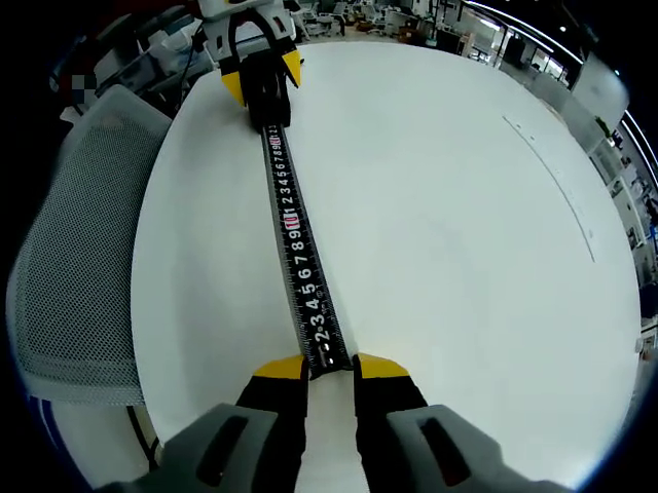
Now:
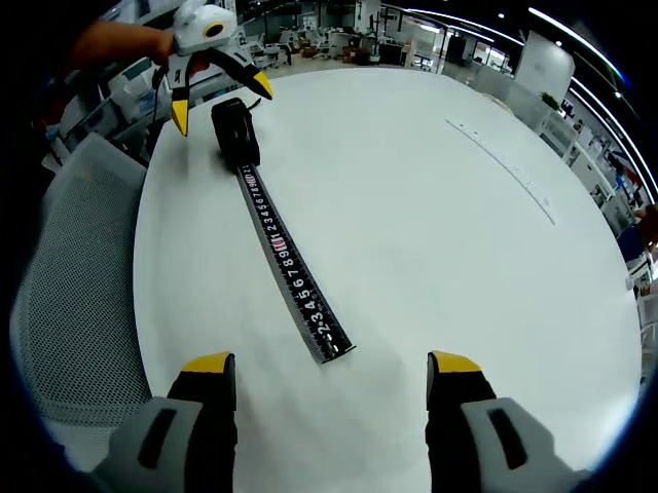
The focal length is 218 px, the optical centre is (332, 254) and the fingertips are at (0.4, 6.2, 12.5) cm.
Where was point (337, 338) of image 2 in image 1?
[335, 351]
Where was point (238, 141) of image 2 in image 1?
[266, 96]
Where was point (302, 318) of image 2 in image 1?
[300, 319]
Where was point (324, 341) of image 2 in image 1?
[319, 352]
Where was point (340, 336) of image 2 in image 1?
[339, 349]
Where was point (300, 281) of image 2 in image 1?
[307, 272]
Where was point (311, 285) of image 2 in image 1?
[318, 279]
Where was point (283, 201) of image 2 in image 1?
[307, 165]
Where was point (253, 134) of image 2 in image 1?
[285, 90]
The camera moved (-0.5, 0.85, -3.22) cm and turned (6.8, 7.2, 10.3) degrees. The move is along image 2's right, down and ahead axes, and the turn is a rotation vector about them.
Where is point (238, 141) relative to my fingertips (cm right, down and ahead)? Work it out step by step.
Match in image 1: (266, 96)
Lens distortion: noticeable, but triangulation still works here
With the camera's turn undone = (266, 96) rotated by (-6.8, -7.2, -10.3) degrees = (216, 141)
Disparity in x = 216 − 238 = -22 px
Pixels from centre = 216 − 332 = -116 px
Depth = (focal length × move right − pixels from centre × move ahead) ÷ disparity = (218 × (-0.5) − (-116) × (-3.22)) ÷ (-22) = (-109 − 373.52) ÷ (-22) = -482.52 ÷ (-22) = 21.9 cm
Right of the camera ≈ -11.3 cm
Down from the camera ≈ -13.6 cm
From the fingertips = (right, down, depth) − fingertips = (-11.3, -13.6, 21.9) − (0.4, 6.2, 12.5) = (-11.7, -19.8, 9.4) cm
Is that point where the fingertips would close? no
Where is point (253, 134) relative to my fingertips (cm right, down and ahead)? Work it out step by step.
Match in image 1: (285, 90)
Lens distortion: too large to triangulate
Depth ≈ 22.2 cm
Right of the camera ≈ -9.5 cm
Down from the camera ≈ -14.6 cm
From the fingertips = (right, down, depth) − fingertips = (-9.5, -14.6, 22.2) − (0.4, 6.2, 12.5) = (-9.9, -20.8, 9.7) cm
Is that point where the fingertips would close? no
